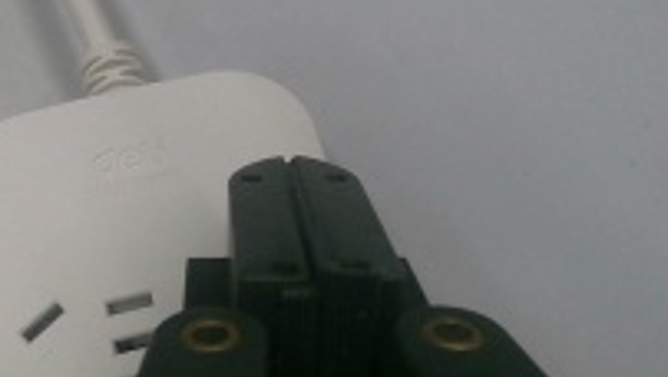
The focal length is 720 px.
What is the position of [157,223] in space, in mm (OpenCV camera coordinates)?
(-30, 6, 120)

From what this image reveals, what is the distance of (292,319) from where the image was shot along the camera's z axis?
0.072 meters

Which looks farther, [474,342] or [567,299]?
[567,299]

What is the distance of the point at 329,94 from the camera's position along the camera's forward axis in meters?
0.171

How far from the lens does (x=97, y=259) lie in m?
0.116

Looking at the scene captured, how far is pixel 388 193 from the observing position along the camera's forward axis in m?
0.164

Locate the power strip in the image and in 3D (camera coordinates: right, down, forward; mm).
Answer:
[57, 190], at (-48, 0, 120)

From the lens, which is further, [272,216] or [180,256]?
[180,256]

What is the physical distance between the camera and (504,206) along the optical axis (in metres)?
0.167

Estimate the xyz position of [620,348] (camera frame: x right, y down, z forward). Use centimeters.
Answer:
(5.7, 3.3, 15.9)

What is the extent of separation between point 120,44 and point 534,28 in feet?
0.339

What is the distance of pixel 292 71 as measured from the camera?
0.172 metres

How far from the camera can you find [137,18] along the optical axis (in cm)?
17.1

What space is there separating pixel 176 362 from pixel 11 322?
60 millimetres

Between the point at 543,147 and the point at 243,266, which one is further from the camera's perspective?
the point at 543,147

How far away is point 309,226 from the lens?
0.082 m

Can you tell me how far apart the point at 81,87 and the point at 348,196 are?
97 millimetres
